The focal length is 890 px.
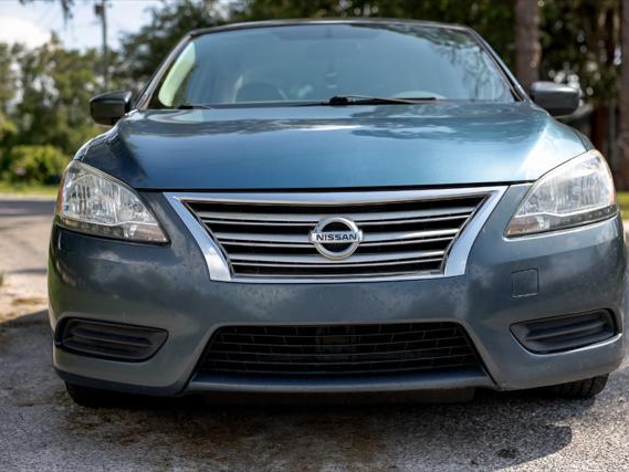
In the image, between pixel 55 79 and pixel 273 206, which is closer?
pixel 273 206

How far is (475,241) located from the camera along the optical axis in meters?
2.60

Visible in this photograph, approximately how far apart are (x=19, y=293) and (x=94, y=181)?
10.5 feet

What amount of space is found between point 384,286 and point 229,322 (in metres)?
0.45

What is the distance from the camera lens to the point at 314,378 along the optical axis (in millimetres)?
2617

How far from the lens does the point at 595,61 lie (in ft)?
84.2

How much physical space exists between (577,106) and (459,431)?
183cm

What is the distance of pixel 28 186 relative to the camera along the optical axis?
4084cm

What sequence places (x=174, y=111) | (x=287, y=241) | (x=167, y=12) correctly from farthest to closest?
(x=167, y=12) > (x=174, y=111) > (x=287, y=241)

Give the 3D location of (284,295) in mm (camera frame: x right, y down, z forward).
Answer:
(-85, 169, 2526)

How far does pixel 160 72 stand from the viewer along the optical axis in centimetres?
410

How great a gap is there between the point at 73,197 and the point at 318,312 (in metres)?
0.96

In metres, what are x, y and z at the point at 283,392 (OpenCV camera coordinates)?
(-0.09, 0.46, 2.59)

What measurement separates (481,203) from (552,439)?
2.80 ft

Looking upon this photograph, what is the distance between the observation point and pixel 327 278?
2.55 m

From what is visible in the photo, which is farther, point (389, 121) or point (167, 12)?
point (167, 12)

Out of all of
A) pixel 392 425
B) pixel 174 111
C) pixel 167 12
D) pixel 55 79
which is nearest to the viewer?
pixel 392 425

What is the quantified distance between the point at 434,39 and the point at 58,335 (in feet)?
7.97

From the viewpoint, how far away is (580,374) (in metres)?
2.78

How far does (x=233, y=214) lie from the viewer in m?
2.63

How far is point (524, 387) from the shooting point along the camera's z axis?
2.70 meters

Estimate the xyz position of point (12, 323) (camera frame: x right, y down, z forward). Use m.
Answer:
(-1.65, 0.48, 4.88)
